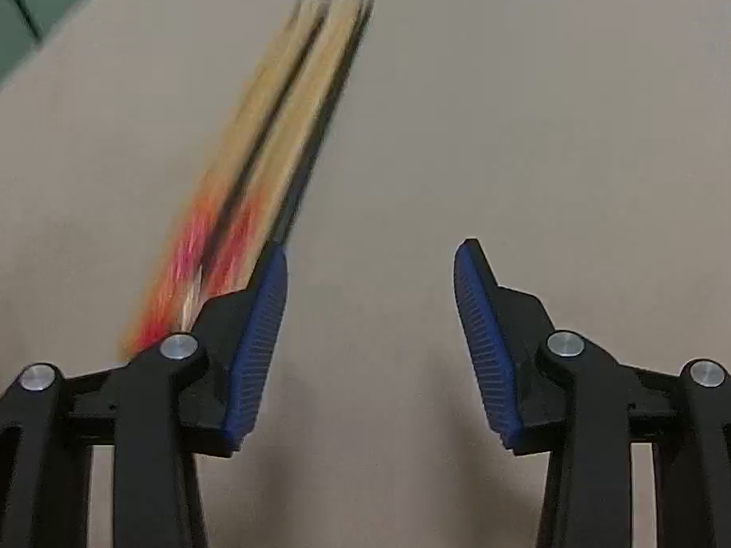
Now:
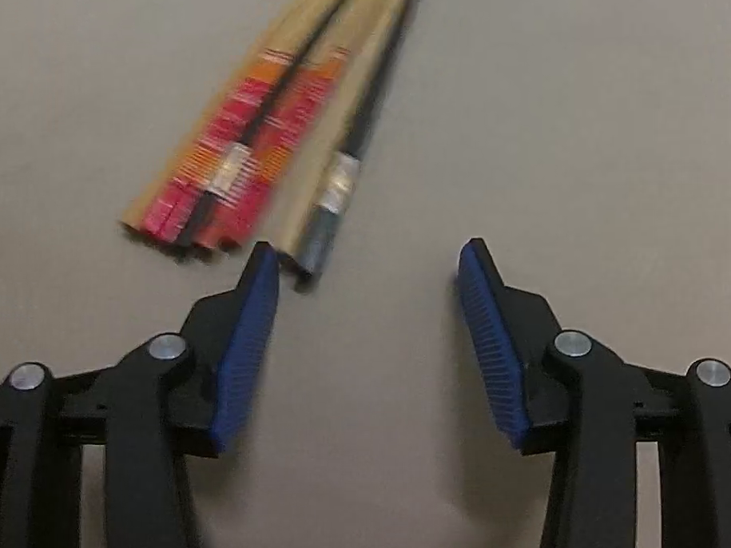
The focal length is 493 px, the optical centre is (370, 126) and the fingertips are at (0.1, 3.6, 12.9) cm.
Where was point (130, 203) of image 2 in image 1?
[132, 310]
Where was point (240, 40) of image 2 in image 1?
[199, 149]
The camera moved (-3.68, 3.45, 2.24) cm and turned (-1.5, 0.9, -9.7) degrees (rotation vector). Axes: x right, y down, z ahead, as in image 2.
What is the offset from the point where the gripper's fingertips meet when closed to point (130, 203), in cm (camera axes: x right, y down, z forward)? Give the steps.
Same point in image 1: (132, 310)
Lens distortion: too large to triangulate
Depth ≈ 14.7 cm
Right of the camera ≈ -7.9 cm
Down from the camera ≈ 2.5 cm
From the fingertips = (right, down, depth) - fingertips = (-7.9, 2.5, 14.7) - (0.1, 3.6, 12.9) = (-8.0, -1.1, 1.8) cm
If I closed now, would that point be between the fingertips? no
